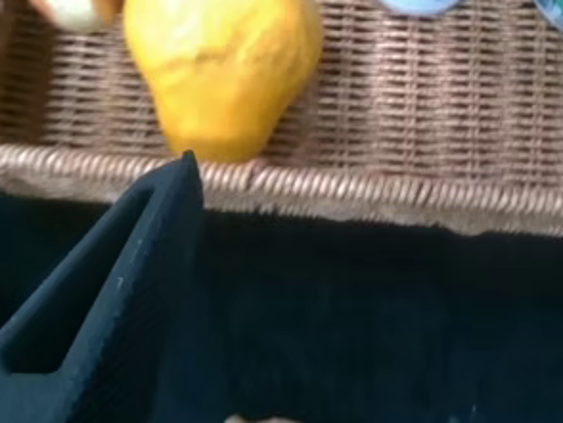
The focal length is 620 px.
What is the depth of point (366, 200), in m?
0.204
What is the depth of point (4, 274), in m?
0.260
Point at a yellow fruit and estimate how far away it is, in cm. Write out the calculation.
Position in the image: (223, 29)
Opposite edges: (122, 22), (299, 90)
Span in pixels = √((299 - 122)² + (90 - 22)²) = 190 px
Physical span ≈ 6.4 cm
Depth = focal length · physical span / span in pixels = 620 · 6.4 / 190 = 20.9 cm
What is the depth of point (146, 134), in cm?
27.0
